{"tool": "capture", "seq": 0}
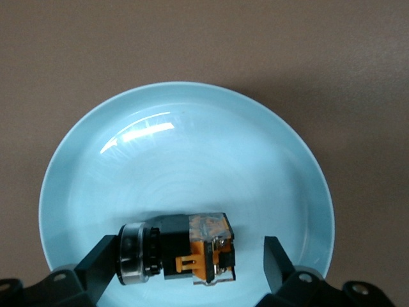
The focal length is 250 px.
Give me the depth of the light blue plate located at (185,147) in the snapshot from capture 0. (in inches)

6.2 inches

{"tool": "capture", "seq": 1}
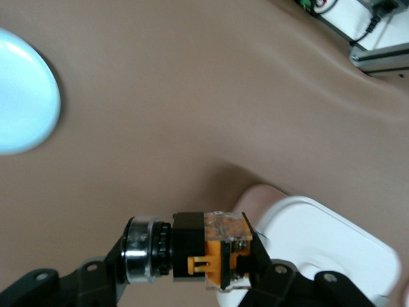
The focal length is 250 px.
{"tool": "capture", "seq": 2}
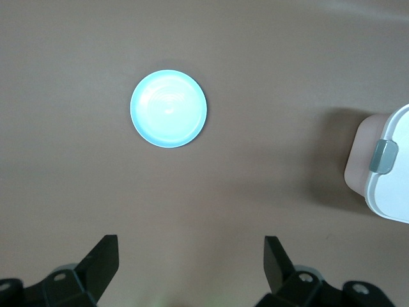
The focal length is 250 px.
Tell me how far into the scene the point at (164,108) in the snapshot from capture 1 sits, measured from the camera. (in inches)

17.9 inches

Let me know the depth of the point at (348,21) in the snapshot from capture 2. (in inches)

22.9 inches

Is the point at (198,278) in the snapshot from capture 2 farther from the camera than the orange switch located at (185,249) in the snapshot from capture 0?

Yes

